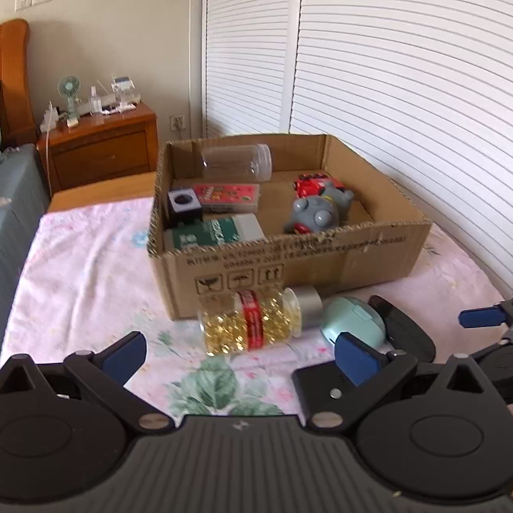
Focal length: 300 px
Looking at the bottle at pixel (244, 319), how wide is it?
[a] 9.0 centimetres
[b] 4.2 centimetres
Answer: [b] 4.2 centimetres
how big is the bottle at pixel (244, 319) lengthwise
[a] 4.9 centimetres
[b] 2.6 centimetres
[c] 9.3 centimetres
Answer: [c] 9.3 centimetres
In three-dimensional space, how far apart are the floral sheet at pixel (87, 289) and the cardboard box at pixel (378, 246)?
[a] 81.5 centimetres
[b] 47.9 centimetres
[c] 28.1 centimetres
Answer: [c] 28.1 centimetres
